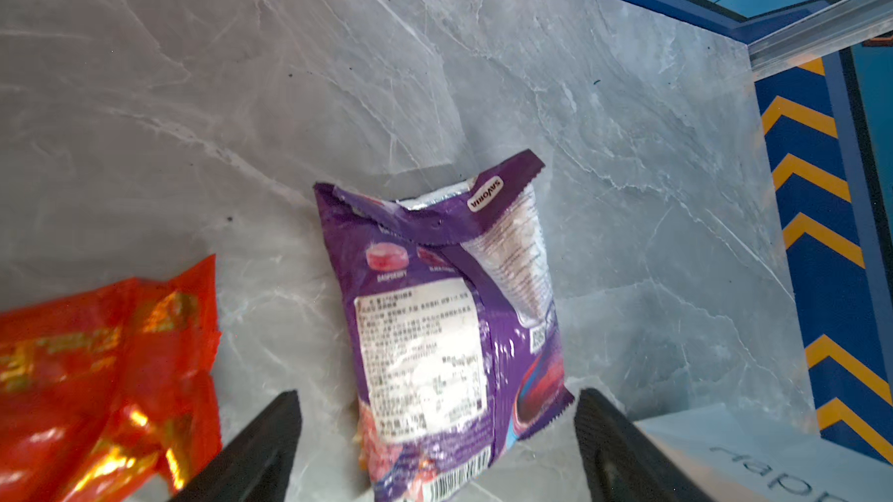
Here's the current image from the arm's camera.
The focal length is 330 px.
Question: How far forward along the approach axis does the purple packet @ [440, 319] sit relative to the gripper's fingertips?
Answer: 45mm

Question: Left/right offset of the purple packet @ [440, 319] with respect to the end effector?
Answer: Right 1mm

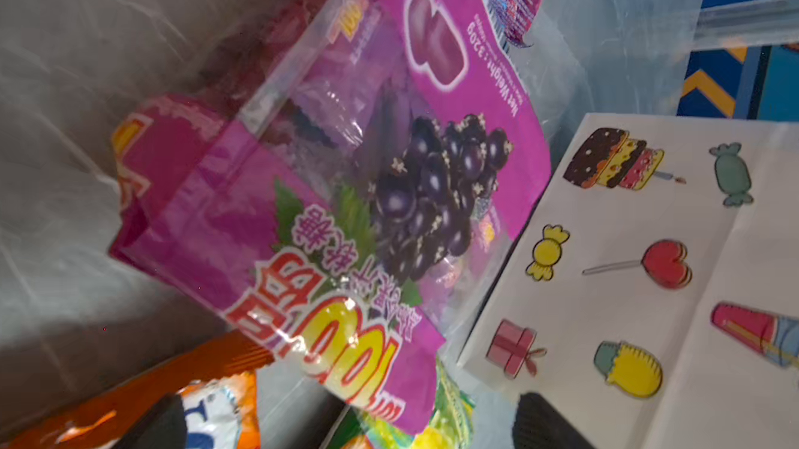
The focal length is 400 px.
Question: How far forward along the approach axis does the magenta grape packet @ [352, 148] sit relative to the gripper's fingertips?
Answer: 41mm

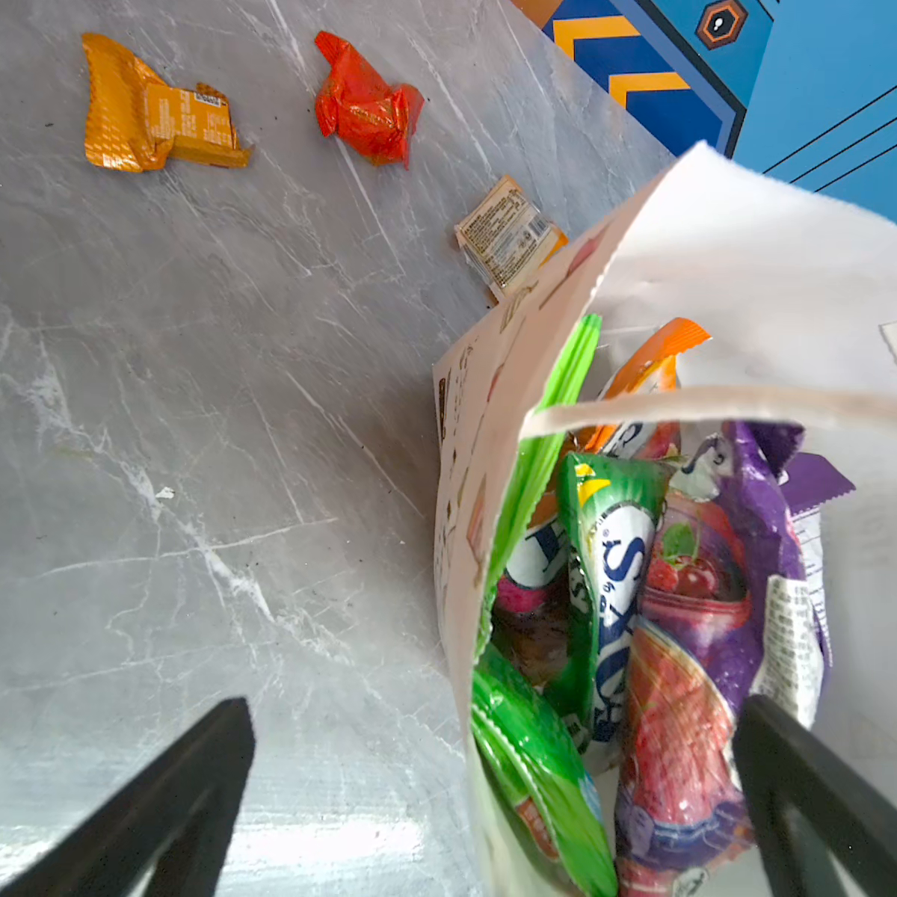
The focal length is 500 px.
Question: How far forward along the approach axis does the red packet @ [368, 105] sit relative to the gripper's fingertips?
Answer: 337mm

